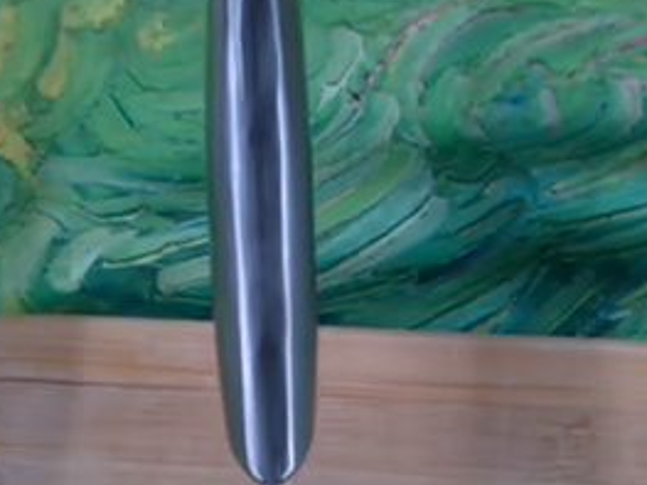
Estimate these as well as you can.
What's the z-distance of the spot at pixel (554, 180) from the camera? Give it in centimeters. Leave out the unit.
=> 31.5
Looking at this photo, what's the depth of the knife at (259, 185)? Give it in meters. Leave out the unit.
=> 0.162
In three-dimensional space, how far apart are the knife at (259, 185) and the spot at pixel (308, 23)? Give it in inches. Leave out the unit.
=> 7.2
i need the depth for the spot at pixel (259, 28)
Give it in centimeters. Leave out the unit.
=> 16.3
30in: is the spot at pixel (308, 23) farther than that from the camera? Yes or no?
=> no
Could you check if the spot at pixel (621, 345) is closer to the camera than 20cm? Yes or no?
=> no
